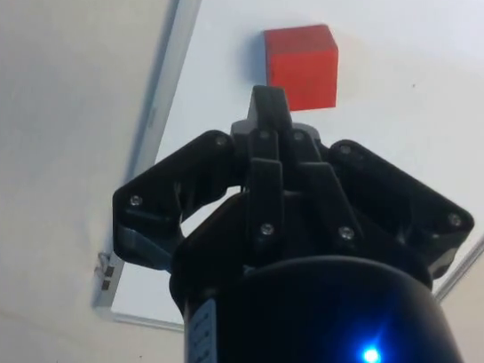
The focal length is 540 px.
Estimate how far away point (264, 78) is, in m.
0.465
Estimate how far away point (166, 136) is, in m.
0.504
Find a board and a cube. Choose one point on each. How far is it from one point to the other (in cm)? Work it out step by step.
Board: pixel (414, 99), depth ≈ 47.7 cm
Cube: pixel (299, 66), depth ≈ 39.7 cm
Gap across the image ≈ 11.5 cm
Depth gap = 47.7 - 39.7 = 8.0 cm
Total distance = √(gap across the image² + depth gap²) = √(11.5² + 8.0²) = 14.0 cm
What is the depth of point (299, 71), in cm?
40.0
